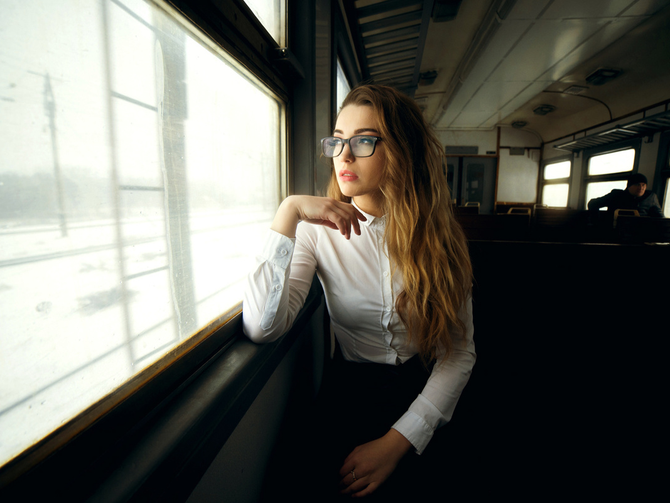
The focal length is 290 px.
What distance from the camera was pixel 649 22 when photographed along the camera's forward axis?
2696mm

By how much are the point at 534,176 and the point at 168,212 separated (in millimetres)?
9689

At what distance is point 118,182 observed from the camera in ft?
1.49

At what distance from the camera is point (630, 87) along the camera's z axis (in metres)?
4.24

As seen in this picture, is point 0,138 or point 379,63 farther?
point 379,63

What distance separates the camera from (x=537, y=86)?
14.5 ft

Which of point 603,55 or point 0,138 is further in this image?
point 603,55

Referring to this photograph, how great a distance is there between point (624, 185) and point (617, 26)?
403 centimetres

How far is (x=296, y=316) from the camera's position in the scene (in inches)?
34.2

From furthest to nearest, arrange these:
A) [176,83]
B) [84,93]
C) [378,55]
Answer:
[378,55] > [176,83] > [84,93]

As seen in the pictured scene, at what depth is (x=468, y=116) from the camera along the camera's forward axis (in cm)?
632

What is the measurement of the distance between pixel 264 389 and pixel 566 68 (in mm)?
5273

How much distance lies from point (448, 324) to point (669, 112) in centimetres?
529

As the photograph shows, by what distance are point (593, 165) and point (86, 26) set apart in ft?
27.9

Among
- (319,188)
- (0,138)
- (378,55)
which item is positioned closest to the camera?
(0,138)

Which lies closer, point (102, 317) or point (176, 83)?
point (102, 317)

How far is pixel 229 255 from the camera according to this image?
0.78 m

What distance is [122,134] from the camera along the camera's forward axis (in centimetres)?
46

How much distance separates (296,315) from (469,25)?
382 centimetres

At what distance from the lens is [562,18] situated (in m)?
2.61

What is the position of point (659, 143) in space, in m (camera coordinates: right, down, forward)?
(5.10, -1.69, 4.34)

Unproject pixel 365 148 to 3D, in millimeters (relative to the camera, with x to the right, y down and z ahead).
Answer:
(85, -279, 796)

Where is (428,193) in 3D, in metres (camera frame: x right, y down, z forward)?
(0.28, -0.17, 0.87)
